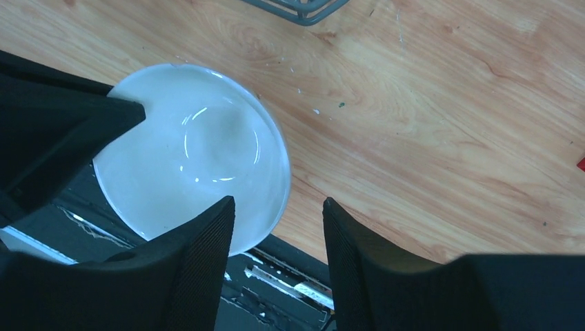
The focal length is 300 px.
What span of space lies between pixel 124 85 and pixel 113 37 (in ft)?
0.622

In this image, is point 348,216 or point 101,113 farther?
point 101,113

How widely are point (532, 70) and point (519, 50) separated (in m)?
0.022

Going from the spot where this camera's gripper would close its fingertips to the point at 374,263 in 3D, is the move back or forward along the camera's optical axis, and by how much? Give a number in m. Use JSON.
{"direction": "back", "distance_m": 0.082}

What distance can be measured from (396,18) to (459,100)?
0.097m

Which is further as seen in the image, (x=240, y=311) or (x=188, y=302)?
(x=240, y=311)

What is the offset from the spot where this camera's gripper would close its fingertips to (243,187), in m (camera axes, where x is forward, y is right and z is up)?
(0.055, -0.026, 0.003)

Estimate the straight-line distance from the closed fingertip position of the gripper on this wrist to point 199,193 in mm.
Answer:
82

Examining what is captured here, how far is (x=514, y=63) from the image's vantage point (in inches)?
10.62

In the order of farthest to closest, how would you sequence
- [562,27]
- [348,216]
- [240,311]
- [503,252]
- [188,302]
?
1. [240,311]
2. [503,252]
3. [562,27]
4. [348,216]
5. [188,302]

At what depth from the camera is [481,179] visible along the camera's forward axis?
0.291 metres

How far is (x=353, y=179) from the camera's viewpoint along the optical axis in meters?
0.303

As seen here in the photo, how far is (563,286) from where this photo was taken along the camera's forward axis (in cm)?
3.2

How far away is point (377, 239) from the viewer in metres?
0.093

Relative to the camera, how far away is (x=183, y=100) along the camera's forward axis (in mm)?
185

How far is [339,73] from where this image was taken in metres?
0.286

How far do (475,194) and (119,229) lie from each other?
0.385m

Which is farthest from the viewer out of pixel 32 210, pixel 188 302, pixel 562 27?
pixel 562 27

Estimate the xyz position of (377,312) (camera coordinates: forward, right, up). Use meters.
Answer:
(0.057, 0.017, -0.029)

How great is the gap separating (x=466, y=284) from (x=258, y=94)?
28.2 centimetres

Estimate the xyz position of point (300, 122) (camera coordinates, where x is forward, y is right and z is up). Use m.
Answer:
(0.298, 0.011, 0.041)

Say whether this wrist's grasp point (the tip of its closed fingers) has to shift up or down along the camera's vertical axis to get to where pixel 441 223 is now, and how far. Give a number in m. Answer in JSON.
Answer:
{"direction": "down", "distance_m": 0.041}

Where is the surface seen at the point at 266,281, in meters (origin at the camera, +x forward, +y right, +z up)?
(0.334, -0.026, -0.132)

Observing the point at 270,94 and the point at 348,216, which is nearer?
the point at 348,216

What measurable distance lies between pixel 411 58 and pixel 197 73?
211 mm

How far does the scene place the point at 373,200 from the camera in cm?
30.5

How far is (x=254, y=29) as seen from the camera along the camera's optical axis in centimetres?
28.6
